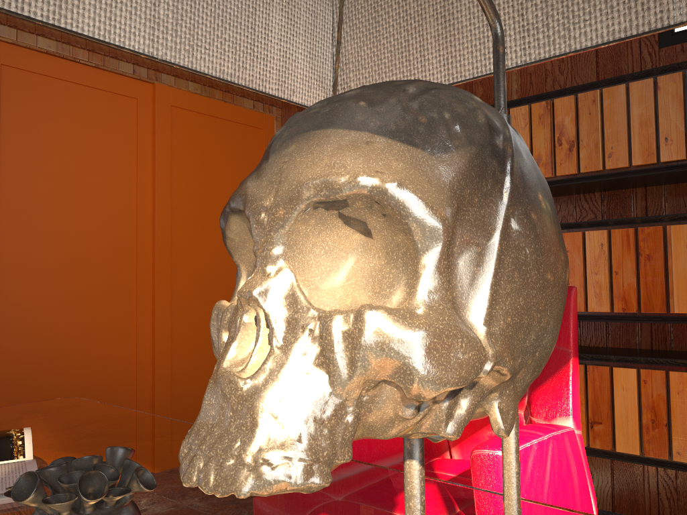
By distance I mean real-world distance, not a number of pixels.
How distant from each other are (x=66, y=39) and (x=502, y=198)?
3101 mm

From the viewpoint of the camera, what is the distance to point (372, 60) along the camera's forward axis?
0.43m

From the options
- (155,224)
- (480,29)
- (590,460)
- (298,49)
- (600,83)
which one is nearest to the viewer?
(480,29)

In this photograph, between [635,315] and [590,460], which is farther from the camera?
[590,460]

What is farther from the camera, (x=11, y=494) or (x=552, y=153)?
(x=552, y=153)

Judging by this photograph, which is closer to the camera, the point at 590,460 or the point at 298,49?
the point at 298,49

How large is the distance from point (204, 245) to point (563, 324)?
2.35m

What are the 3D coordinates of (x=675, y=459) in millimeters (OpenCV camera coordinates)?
(1158, 704, 2076)

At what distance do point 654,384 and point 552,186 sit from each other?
2.74 feet

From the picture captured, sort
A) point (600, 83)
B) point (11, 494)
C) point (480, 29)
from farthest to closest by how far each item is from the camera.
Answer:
point (600, 83) > point (11, 494) > point (480, 29)

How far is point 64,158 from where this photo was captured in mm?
2831

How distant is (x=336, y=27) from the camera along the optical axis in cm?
46

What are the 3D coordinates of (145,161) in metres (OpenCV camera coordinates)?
(-1.05, -0.51, 3.15)

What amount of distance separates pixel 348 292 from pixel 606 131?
233 centimetres

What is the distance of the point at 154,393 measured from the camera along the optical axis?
3103 mm

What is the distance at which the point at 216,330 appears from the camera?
0.22 metres

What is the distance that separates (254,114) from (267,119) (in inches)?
4.2

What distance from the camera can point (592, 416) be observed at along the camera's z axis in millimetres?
2258

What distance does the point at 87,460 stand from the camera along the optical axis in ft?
1.72

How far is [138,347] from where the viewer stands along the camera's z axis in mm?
3069

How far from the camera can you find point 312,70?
0.44m

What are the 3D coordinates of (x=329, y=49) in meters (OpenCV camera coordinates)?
(-0.01, -0.16, 0.46)

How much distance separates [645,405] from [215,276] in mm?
2283
